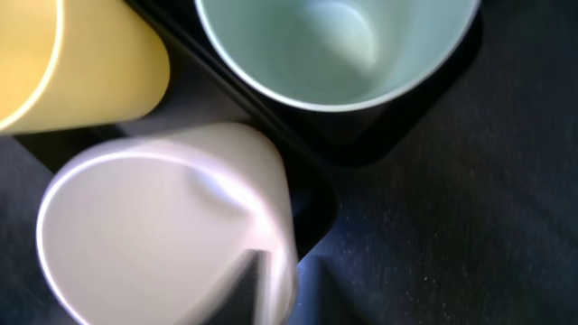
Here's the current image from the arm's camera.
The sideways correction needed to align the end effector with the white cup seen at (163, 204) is 5.8 centimetres left.
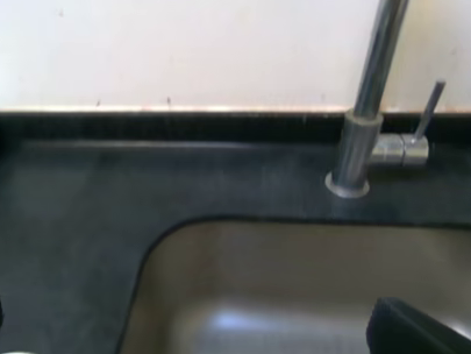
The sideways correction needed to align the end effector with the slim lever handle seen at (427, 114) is 21.5 centimetres right.
